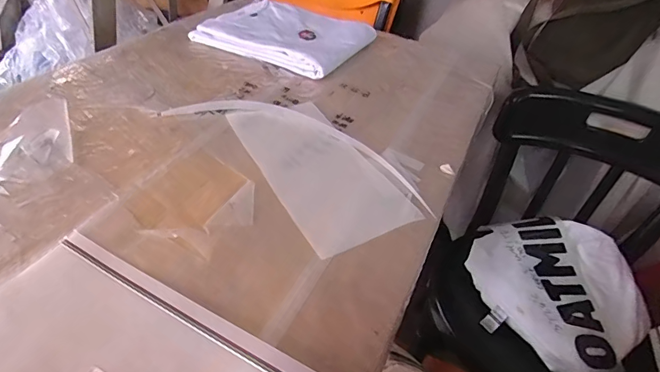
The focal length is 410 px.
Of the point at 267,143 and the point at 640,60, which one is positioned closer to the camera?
the point at 267,143

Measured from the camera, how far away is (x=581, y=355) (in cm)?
70.6

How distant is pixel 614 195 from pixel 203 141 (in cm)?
84.1

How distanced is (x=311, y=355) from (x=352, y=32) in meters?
0.589

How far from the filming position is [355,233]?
1.328 ft

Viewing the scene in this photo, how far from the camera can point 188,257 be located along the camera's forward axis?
35.2 cm

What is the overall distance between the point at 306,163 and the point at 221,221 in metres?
0.133

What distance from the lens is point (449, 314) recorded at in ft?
2.614

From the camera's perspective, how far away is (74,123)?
0.467 m

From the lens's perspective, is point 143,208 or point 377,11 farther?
point 377,11

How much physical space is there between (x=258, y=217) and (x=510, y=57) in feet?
2.457

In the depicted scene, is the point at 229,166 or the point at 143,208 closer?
the point at 143,208

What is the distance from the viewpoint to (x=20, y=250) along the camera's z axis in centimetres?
33.5

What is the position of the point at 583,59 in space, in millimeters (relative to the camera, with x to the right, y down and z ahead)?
(542, -271, 922)

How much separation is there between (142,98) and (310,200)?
10.95 inches

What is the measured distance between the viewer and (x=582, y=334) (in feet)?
2.401

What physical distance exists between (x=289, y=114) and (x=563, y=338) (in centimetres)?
59.0

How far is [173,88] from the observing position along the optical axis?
22.32 inches

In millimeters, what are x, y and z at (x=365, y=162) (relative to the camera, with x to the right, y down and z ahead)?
(41, -28, 493)

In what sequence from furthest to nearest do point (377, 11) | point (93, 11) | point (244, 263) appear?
point (377, 11)
point (93, 11)
point (244, 263)

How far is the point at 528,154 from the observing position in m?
0.865

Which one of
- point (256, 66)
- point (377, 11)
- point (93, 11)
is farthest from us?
point (377, 11)

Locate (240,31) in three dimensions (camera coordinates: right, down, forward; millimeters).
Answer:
(-157, -268, 706)
